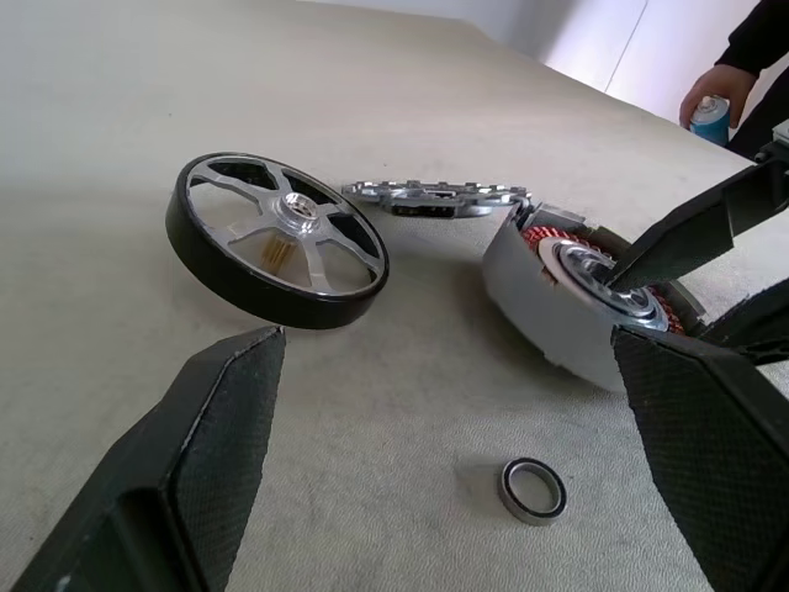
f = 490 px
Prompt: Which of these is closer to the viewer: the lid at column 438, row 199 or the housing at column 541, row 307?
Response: The housing.

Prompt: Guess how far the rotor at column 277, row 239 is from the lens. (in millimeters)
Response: Around 187 millimeters.

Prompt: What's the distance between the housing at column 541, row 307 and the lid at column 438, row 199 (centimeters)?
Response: Around 7.6 centimeters.

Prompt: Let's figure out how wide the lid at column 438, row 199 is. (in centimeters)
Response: Around 1.8 centimeters.

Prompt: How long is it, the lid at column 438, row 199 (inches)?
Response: Around 3.4 inches.

